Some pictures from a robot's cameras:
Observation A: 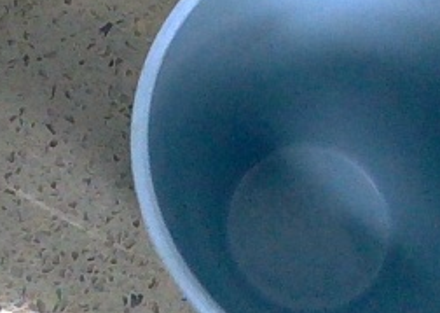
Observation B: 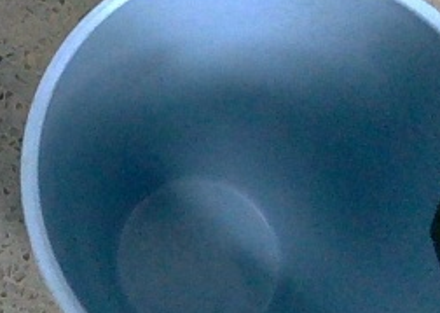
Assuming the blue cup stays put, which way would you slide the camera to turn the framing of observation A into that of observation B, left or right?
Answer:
right
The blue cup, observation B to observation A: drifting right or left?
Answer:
right
